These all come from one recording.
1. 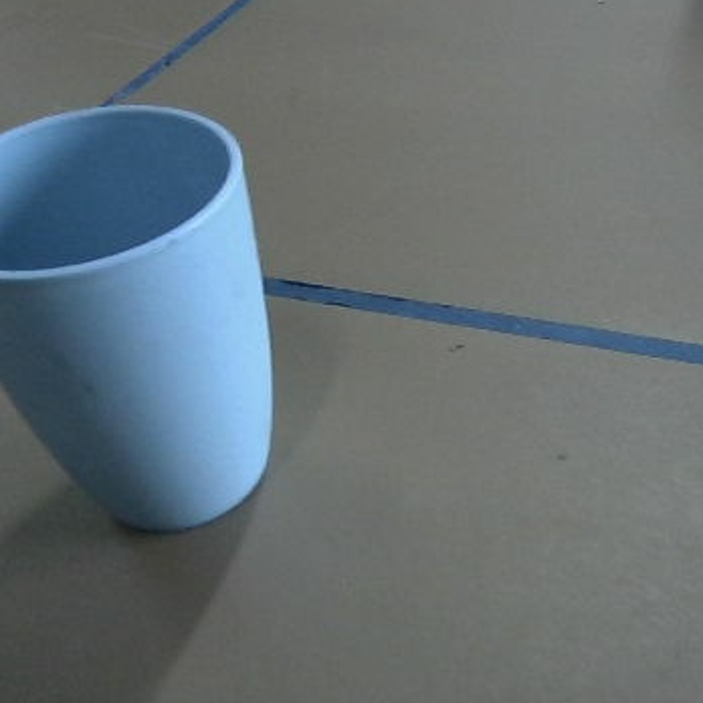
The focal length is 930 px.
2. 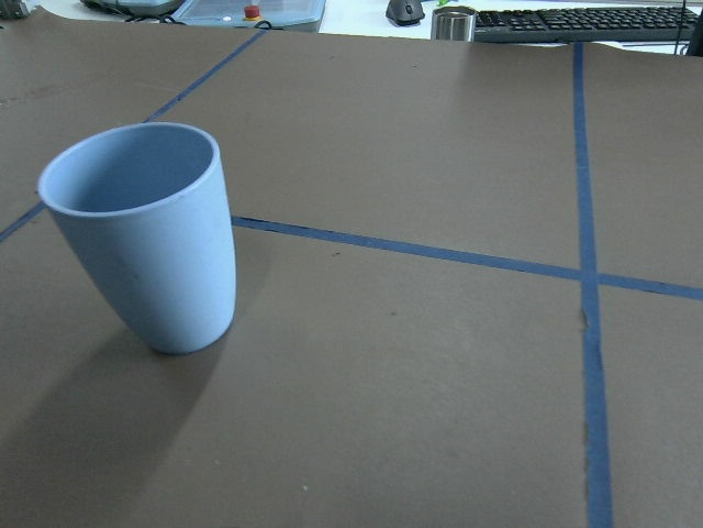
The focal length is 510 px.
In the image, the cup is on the left.
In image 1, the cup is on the left.
